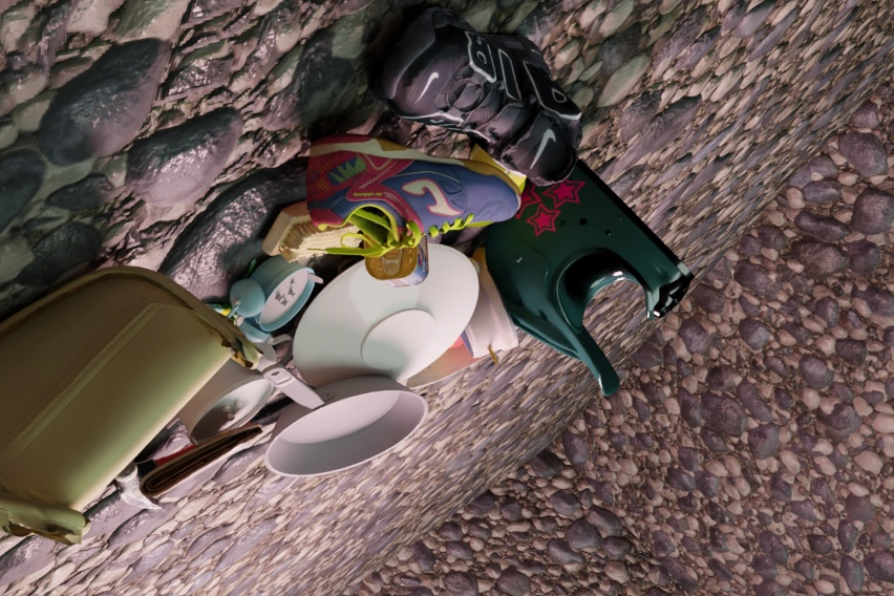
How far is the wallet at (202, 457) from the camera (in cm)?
100.7
